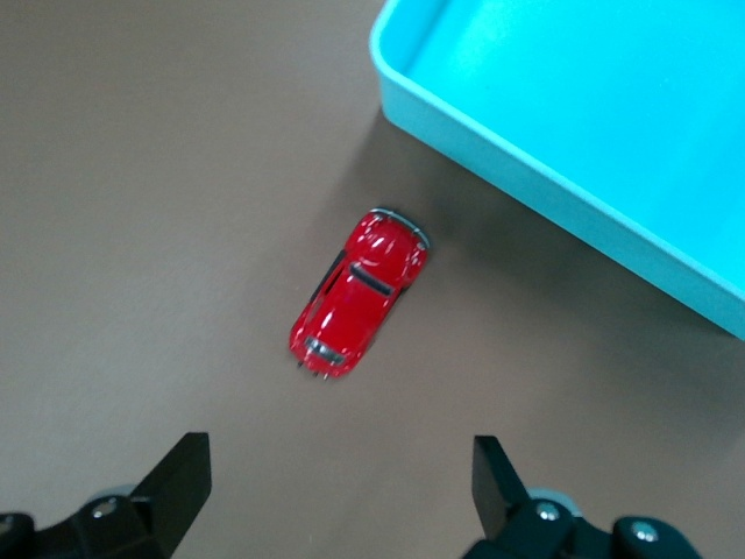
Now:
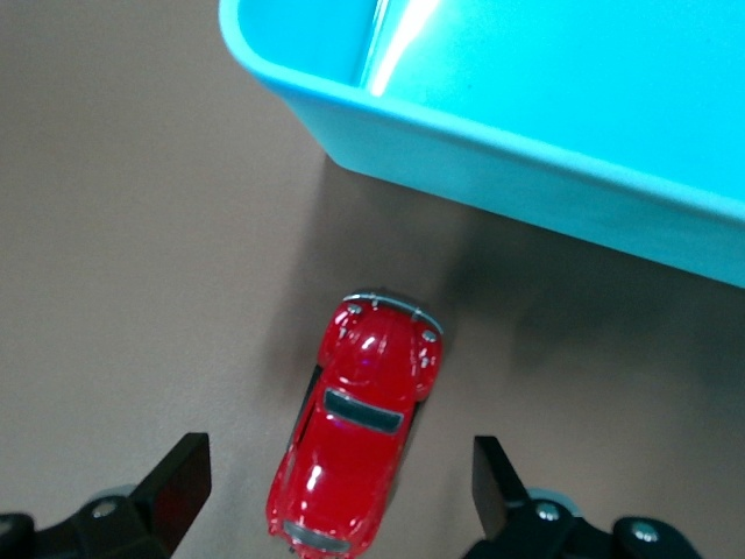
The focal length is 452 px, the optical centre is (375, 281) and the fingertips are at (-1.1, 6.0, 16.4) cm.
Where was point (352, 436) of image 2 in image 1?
[362, 292]
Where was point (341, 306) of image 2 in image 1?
[368, 215]
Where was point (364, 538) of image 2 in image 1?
[349, 363]
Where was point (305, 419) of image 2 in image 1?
[333, 278]
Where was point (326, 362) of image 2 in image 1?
[351, 247]
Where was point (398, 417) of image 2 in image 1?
[391, 289]
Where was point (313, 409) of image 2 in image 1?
[340, 272]
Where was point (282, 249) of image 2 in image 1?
[334, 167]
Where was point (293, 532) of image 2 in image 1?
[310, 345]
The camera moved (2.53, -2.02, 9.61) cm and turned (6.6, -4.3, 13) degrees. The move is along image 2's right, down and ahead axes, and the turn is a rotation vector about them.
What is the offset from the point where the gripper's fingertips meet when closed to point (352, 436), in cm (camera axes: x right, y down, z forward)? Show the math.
Match in image 1: (362, 292)
Lens distortion: small
Corrected for the turn = (362, 292) rotated by (-6.6, 4.3, -13) degrees = (404, 343)
Shift in y = 343 − 436 = -93 px
Pixels from centre = 343 − 281 = 62 px
Depth = (focal length × move down − pixels from centre × move ahead) / shift = (452 × (-2.02) − 62 × 9.61) / (-93) = (-913.04 − 595.82) / (-93) = -1508.86 / (-93) = 16.2 cm
Right of the camera = (x − centre x) × depth / focal length = (352 − 375) × 16.2 / 452 = -0.8 cm
Down from the camera = (y − centre y) × depth / focal length = (436 − 281) × 16.2 / 452 = 5.6 cm
From the fingertips = (right, down, depth) − fingertips = (-0.8, 5.6, 16.2) − (-1.1, 6.0, 16.4) = (0.3, -0.4, -0.2) cm
If I closed now, would that point be between the fingertips? yes
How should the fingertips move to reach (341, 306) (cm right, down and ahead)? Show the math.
Match in image 1: (368, 215)
Lens distortion: small
Corrected for the turn = (368, 215) rotated by (-6.6, 4.3, -13) degrees = (393, 266)
Shift in x = 393 − 341 = 52 px
Pixels from centre = 393 − 375 = 18 px
Depth = (focal length × move right − pixels from centre × move ahead) / shift = (452 × 2.53 − 18 × 9.61) / 52 = (1143.56 − 172.98) / 52 = 970.58 / 52 = 18.7 cm
Right of the camera = (x − centre x) × depth / focal length = (341 − 375) × 18.7 / 452 = -1.4 cm
Down from the camera = (y − centre y) × depth / focal length = (306 − 281) × 18.7 / 452 = 1.0 cm
From the fingertips = (right, down, depth) − fingertips = (-1.4, 1.0, 18.7) − (-1.1, 6.0, 16.4) = (-0.3, -5.0, 2.3) cm
If I closed now, would that point be between the fingertips? no
